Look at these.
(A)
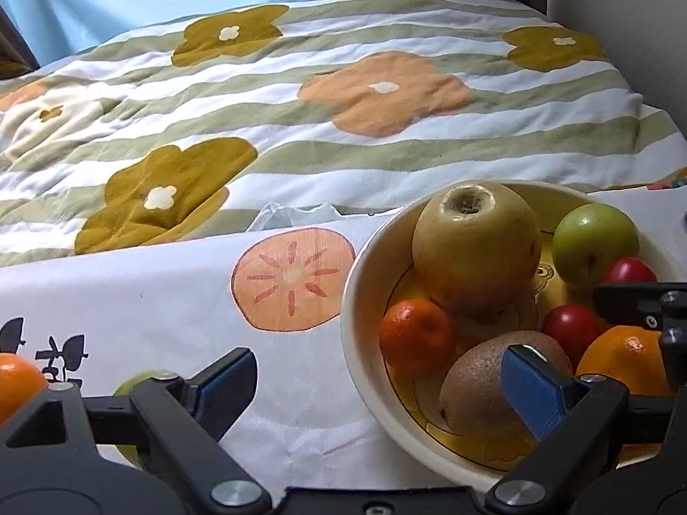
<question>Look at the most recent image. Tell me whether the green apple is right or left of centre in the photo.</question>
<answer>right</answer>
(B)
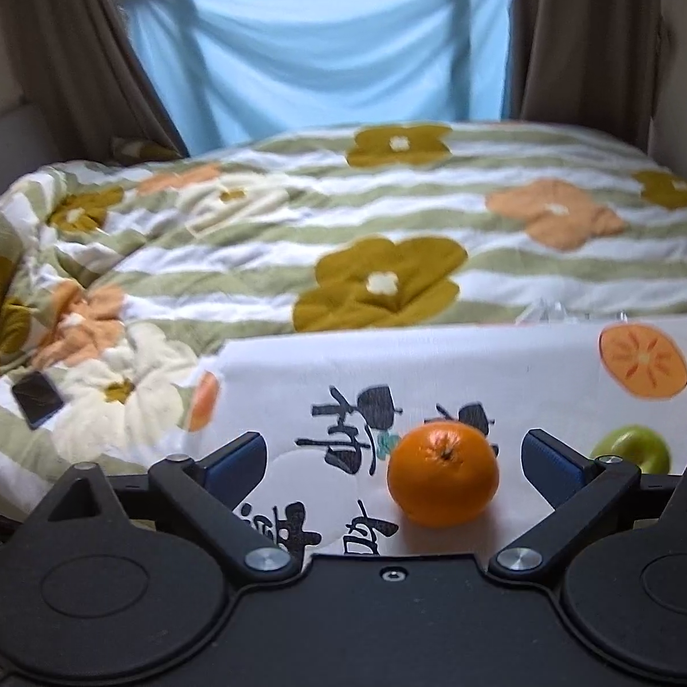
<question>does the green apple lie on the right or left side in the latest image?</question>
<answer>right</answer>
